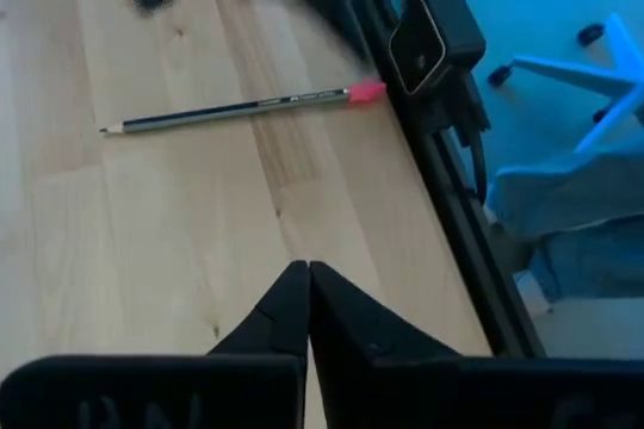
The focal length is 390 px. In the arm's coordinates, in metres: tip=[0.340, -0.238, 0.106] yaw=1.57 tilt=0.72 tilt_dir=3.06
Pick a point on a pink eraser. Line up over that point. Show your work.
Pink eraser: pixel (367, 92)
Spot straight below the gripper: (275, 325)
Error right in the image ≈ 0.063 m
Error up in the image ≈ 0.151 m
Image right, in the arm's axes = (cos(yaw), sin(yaw)) = (cos(1.57), sin(1.57)) = (0.001, 1.000)
Image up, in the arm's axes = (-sin(yaw), cos(yaw)) = (-1.000, 0.001)
Move = error right × image right + error up × image up = 0.063 × (0.001, 1.000) + 0.151 × (-1.000, 0.001) = (-0.151, 0.063) m
New position = tip + move = (0.340, -0.238) + (-0.151, 0.063) = (0.189, -0.175) m
Length of the move = √((-0.151)² + 0.063²) = 0.164 m
Lined up to begin with (within 0.02 m)? 0.164 ≥ 0.02, so no
